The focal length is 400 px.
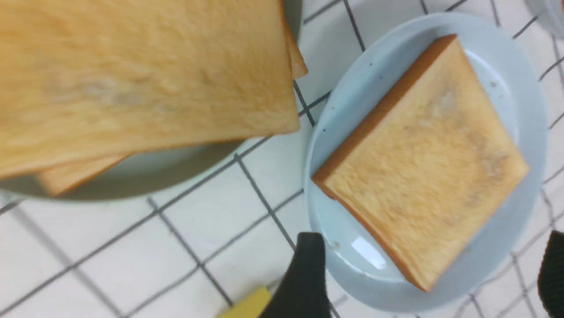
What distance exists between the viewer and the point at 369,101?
0.235 m

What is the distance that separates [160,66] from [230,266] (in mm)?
127

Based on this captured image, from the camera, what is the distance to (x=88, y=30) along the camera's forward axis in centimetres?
12.8

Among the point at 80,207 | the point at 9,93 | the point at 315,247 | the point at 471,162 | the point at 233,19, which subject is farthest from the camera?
the point at 471,162

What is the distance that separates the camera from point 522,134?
0.284 metres

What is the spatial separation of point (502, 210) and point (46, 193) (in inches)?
11.45

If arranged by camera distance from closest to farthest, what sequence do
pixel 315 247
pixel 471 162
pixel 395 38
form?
pixel 315 247 < pixel 395 38 < pixel 471 162

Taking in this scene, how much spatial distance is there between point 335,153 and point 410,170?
48 millimetres

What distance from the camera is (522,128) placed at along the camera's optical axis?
28.2cm

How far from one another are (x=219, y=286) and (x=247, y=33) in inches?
5.63

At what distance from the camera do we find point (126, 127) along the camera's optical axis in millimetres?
141

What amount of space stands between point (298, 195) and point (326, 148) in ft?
0.106

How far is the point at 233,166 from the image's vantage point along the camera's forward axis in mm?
213

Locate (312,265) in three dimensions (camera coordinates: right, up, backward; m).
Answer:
(0.007, -0.025, -0.096)

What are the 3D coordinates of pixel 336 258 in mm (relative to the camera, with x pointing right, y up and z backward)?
(33, -59, -250)

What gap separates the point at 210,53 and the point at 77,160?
59 mm

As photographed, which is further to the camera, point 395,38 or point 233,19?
point 395,38

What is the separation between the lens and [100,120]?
0.450 ft

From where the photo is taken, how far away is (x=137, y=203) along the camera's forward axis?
0.651 ft

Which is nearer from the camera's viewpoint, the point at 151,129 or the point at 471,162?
the point at 151,129

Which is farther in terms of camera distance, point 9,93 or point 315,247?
point 9,93

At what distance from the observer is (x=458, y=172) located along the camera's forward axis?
253 millimetres

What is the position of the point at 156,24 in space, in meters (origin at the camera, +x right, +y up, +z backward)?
(-0.043, 0.048, -0.136)
